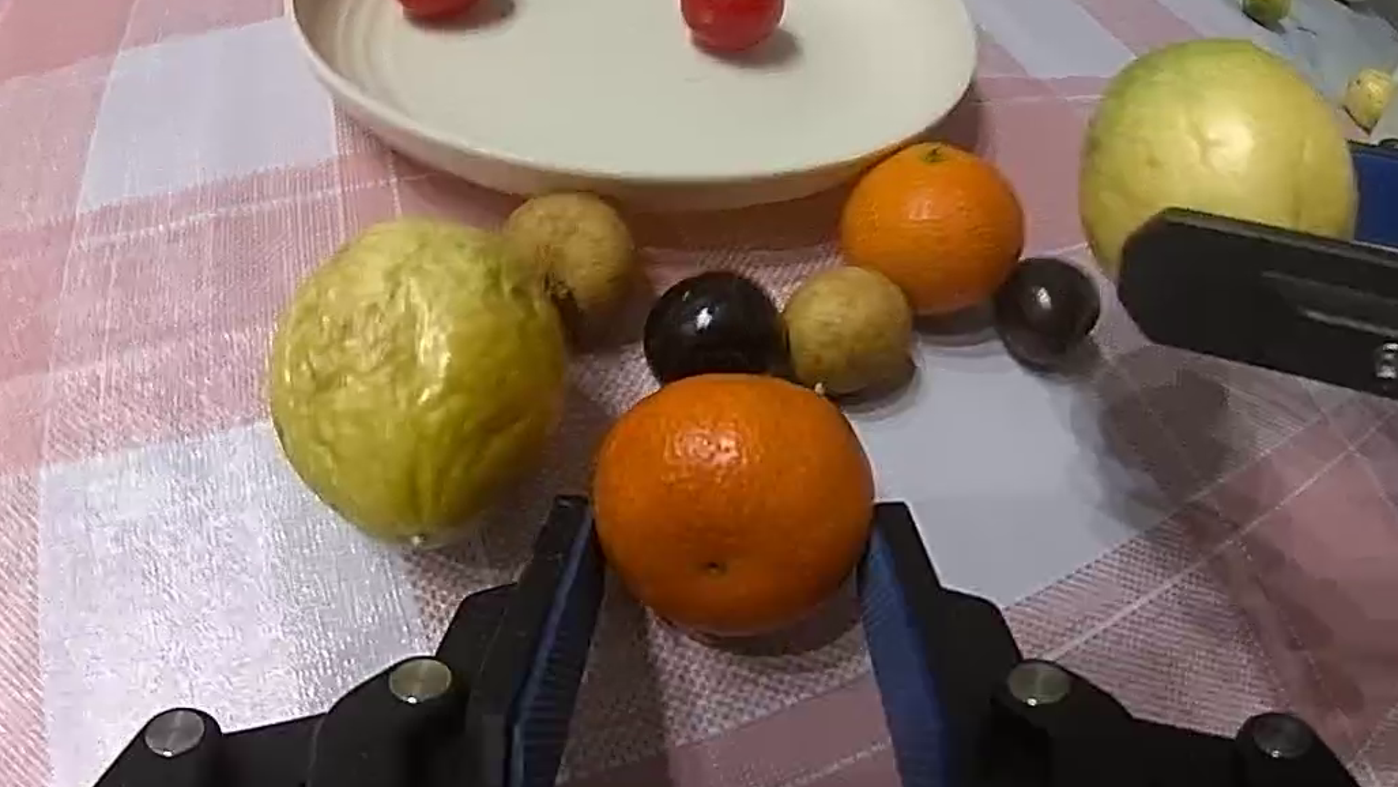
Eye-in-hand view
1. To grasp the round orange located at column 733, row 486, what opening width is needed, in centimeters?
About 3.8 cm, judging by the image.
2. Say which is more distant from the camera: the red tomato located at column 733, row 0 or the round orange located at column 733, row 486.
The red tomato.
